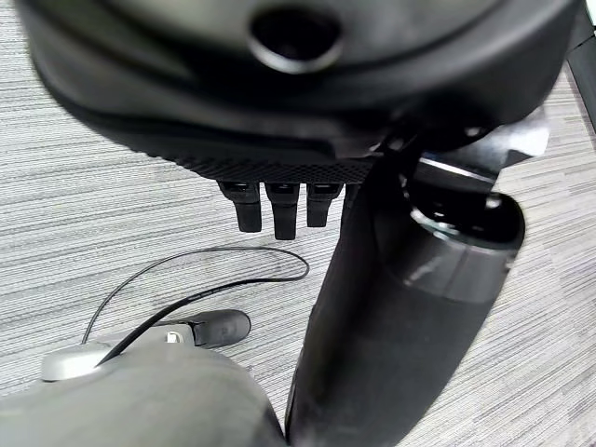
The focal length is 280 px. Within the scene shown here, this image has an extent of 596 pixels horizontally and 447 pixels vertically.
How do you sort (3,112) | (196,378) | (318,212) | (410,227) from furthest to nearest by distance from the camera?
(3,112) > (318,212) > (196,378) > (410,227)

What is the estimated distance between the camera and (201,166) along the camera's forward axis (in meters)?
0.08

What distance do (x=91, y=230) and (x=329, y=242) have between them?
1.549 feet

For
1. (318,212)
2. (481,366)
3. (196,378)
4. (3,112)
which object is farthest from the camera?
(481,366)

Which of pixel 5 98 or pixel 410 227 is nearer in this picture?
pixel 410 227

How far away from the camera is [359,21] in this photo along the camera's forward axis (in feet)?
0.14

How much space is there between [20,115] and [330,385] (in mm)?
749

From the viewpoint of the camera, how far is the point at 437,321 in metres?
0.06

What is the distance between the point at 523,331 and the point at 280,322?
737 mm

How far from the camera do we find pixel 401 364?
0.07 m

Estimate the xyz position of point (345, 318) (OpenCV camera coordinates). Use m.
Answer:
(0.009, 0.021, 0.072)

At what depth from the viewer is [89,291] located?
1.699 ft

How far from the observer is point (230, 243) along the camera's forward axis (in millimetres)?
592

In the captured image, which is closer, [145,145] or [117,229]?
[145,145]

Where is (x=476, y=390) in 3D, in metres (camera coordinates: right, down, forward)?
(0.434, 0.412, 0.746)

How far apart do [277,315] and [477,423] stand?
60.8 cm

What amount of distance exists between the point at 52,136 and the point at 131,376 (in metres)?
0.64

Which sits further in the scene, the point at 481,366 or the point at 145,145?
the point at 481,366

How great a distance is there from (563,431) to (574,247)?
1.937 ft

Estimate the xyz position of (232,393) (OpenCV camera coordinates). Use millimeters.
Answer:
(-29, 58, 103)

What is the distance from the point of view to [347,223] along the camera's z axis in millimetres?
74

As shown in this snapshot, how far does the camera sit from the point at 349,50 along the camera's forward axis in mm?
47

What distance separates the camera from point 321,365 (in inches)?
3.23
